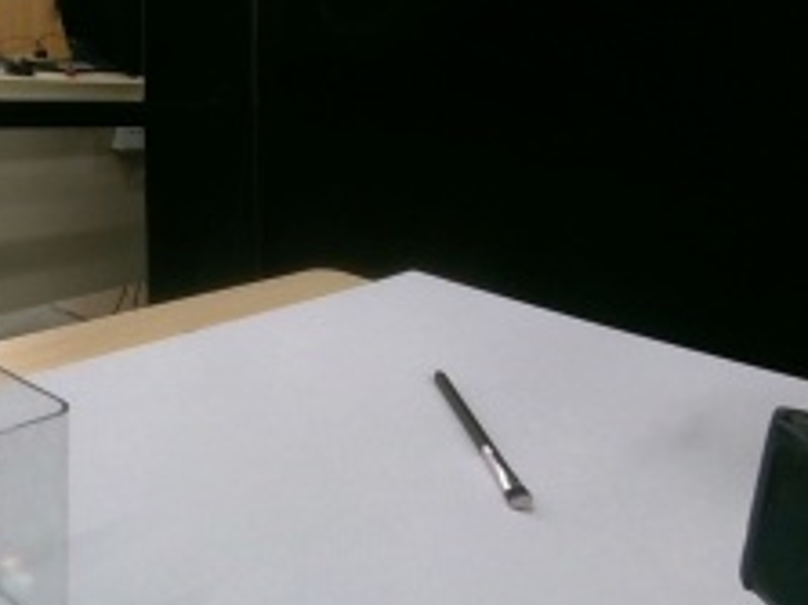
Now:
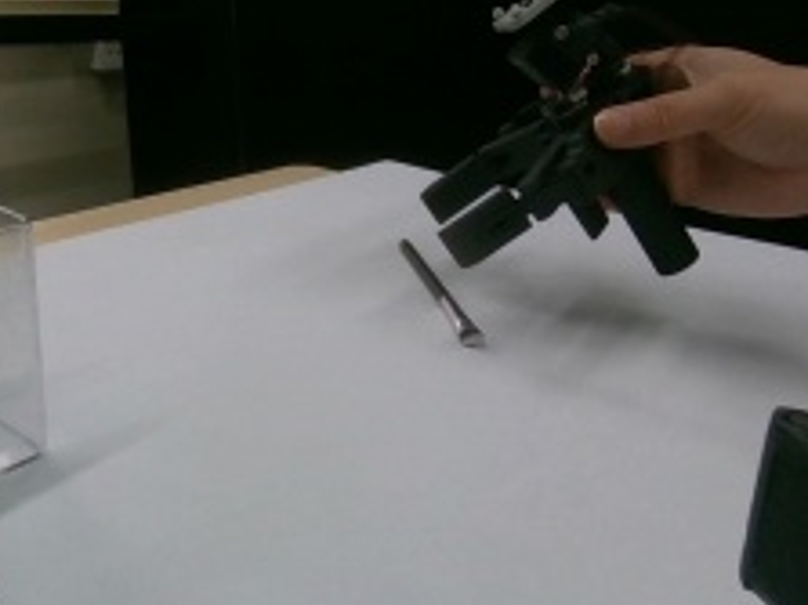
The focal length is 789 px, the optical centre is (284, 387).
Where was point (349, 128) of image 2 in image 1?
[364, 219]
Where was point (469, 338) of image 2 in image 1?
[516, 499]
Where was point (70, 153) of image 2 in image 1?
[84, 229]
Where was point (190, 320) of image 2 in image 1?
[218, 467]
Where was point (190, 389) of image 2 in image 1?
[221, 559]
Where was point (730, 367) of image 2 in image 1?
hidden
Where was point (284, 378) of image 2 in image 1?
[321, 547]
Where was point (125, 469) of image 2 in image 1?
out of view
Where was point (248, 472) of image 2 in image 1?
out of view
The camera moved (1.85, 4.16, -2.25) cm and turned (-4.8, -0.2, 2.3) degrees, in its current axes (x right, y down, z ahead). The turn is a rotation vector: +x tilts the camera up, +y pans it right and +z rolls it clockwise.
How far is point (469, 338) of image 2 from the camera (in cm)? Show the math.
Match in image 1: (516, 499)
Lens distortion: small
Without the rotation = (516, 499) rotated by (4.8, 0.2, -2.3) degrees = (520, 423)
Shift in y = 423 - 338 = 85 px
Pixels from centre = 423 - 387 = 36 px
Depth = (focal length * move down - pixels from centre * move ahead) / shift = (789 * 4.16 - 36 * (-2.25)) / 85 = (3282.24 - (-81)) / 85 = 3363.24 / 85 = 39.6 cm
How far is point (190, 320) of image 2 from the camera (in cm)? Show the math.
Match in image 1: (218, 467)
Lens distortion: small
Without the rotation = (218, 467) rotated by (4.8, 0.2, -2.3) degrees = (223, 403)
Shift in y = 403 - 320 = 83 px
Pixels from centre = 403 - 387 = 16 px
Depth = (focal length * move down - pixels from centre * move ahead) / shift = (789 * 4.16 - 16 * (-2.25)) / 83 = (3282.24 - (-36)) / 83 = 3318.24 / 83 = 40.0 cm
